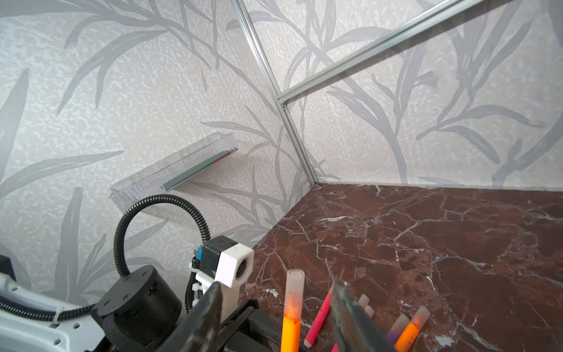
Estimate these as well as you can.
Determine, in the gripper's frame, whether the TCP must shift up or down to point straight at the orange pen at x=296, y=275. down
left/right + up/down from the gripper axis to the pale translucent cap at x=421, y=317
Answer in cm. 23.9 cm to the right, 24.2 cm down
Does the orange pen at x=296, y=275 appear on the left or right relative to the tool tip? right
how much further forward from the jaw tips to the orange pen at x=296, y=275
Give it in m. approximately 0.052 m
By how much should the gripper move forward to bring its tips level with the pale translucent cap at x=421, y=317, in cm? approximately 12.5 cm
